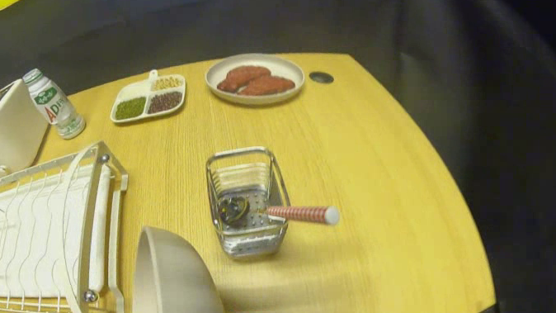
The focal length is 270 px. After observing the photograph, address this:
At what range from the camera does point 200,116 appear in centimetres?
49.3

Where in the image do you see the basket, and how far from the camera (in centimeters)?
(247, 200), 34.1 centimeters

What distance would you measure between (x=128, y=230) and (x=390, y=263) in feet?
1.20

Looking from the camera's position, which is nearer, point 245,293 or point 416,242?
point 245,293

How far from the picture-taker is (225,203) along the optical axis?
0.33m

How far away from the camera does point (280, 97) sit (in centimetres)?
50.6

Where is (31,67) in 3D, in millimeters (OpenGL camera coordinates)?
(-669, 384, -513)

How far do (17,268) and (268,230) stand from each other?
1.337ft

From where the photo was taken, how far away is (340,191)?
1.263 ft

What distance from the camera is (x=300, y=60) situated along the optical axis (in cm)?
67.9

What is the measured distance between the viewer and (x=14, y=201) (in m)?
0.32

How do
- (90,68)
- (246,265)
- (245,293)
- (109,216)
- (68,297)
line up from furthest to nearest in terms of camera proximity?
(90,68), (109,216), (246,265), (245,293), (68,297)

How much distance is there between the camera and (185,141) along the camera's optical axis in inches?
17.54

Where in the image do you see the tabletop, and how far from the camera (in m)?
[391,262], 0.308 m

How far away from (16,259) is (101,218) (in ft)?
0.64

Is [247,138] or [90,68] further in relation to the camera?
[90,68]

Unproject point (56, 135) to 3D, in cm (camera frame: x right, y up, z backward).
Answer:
(-48.0, 9.1, -46.2)

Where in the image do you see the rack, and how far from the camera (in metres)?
(28,238), 0.278 metres

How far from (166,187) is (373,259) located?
1.037 feet

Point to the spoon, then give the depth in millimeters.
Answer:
(296, 213), 223 millimeters

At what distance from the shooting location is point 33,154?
0.39 metres
